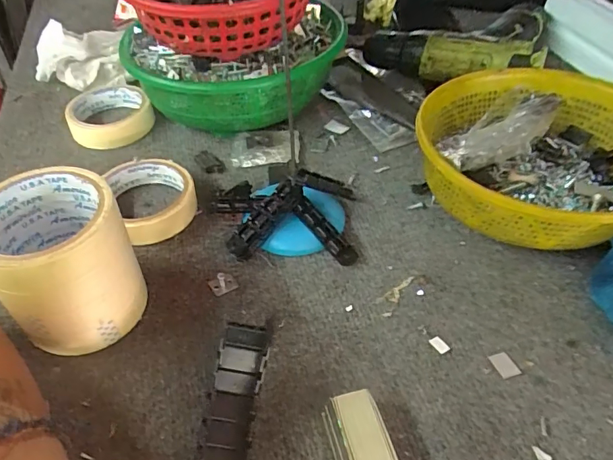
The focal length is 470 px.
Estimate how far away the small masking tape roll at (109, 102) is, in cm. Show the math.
Endpoints: (64, 117), (155, 117)
Physical span ≈ 10.1 cm
Span in the image = 155 - 64 = 91 px
Distance from the camera = focal length · physical span / span in the image = 470 · 10.1 / 91 = 52.2 cm
